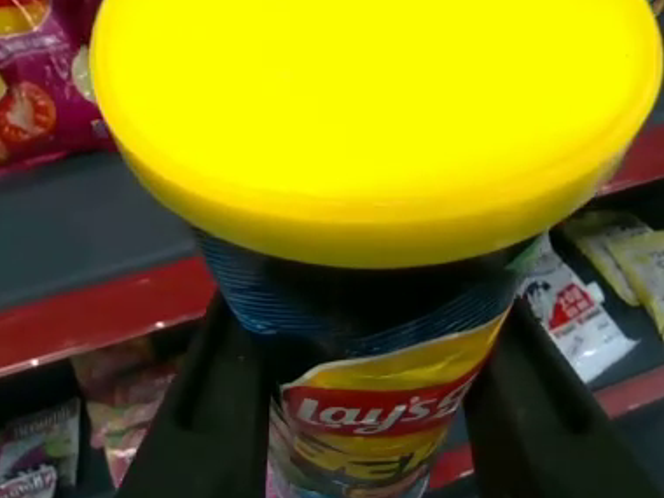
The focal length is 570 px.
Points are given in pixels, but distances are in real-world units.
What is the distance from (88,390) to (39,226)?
0.47m

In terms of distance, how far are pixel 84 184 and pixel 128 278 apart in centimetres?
12.9

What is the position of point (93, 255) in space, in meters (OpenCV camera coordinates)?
(-0.156, 0.005, 0.366)

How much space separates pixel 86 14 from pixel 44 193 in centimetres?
15.1

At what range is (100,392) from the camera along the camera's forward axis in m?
0.79

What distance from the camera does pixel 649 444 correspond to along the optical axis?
43.36 inches

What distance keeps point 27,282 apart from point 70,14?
22.8cm

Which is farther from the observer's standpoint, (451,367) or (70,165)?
(70,165)

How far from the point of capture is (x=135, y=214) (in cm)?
39.7

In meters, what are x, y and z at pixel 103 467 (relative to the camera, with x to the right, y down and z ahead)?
(-0.293, 0.281, 0.704)

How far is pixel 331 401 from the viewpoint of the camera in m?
0.08

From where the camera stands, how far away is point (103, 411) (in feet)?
2.45

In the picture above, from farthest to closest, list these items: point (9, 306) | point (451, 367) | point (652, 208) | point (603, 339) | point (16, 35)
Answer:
point (652, 208) > point (603, 339) > point (16, 35) > point (9, 306) > point (451, 367)

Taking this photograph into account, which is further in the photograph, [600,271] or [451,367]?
[600,271]

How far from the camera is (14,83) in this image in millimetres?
436

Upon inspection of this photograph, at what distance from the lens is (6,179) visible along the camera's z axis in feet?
1.52

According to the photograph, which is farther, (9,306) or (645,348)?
(645,348)

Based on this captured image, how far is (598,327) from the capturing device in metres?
0.78

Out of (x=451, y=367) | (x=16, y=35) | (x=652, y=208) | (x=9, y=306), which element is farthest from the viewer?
(x=652, y=208)

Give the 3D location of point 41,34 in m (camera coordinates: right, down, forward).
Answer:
(-0.222, -0.164, 0.433)

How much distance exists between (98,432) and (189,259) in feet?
1.60

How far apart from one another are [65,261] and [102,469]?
0.45m

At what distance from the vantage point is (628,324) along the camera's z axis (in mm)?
812
